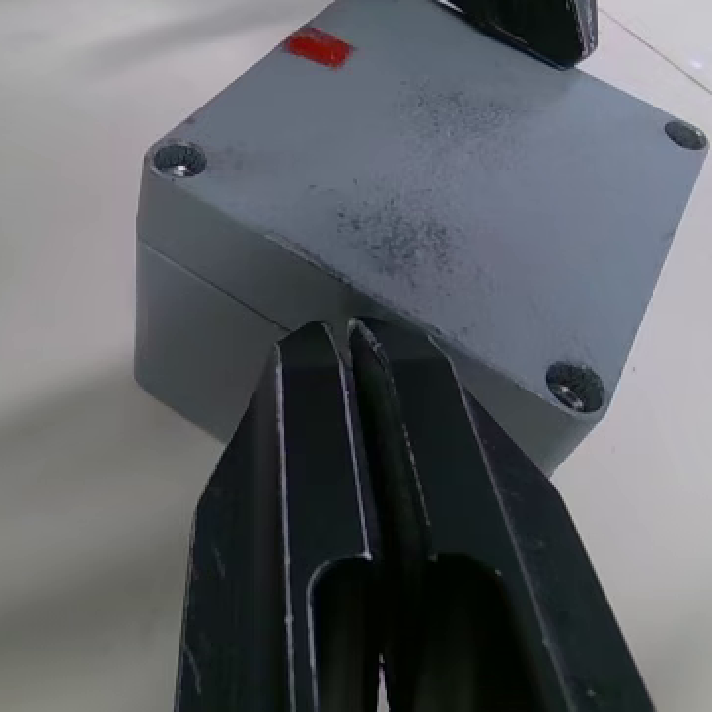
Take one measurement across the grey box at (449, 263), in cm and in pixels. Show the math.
True size ≈ 7.0 cm
Opposite edges: (152, 149), (634, 335)
Size in pixels = sqrt((634 - 152)^2 + (335 - 149)^2) = 517 px
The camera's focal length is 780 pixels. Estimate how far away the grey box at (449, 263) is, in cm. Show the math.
Distance = focal length * true size / size in pixels = 780 * 7.0 / 517 = 10.6 cm
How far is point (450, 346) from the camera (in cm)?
9.7
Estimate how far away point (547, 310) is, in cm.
10.3
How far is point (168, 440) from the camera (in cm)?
14.3
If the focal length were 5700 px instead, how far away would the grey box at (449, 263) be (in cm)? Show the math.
Distance = focal length * true size / size in pixels = 5700 * 7.0 / 517 = 77.2 cm
